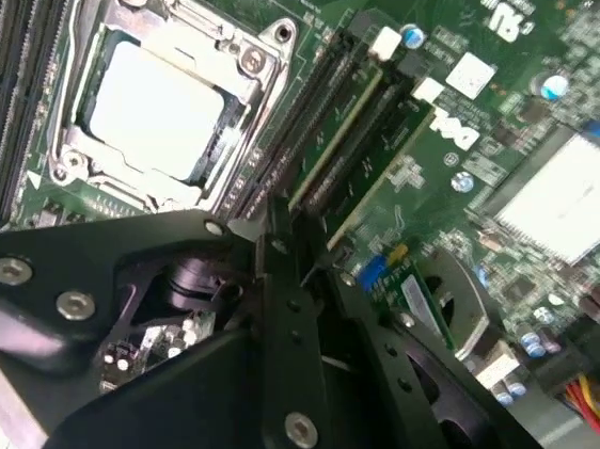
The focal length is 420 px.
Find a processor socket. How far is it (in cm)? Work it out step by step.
Location: (176, 89)
Endpoints: (66, 80), (263, 125)
Size in pixels = sqrt((263 - 66)^2 + (125 - 80)^2) = 202 px
True size: about 7.6 cm
Depth = focal length * true size / size in pixels = 420 * 7.6 / 202 = 15.8 cm
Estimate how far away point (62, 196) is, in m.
0.187
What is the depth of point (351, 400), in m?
0.083
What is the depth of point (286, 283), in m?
0.103
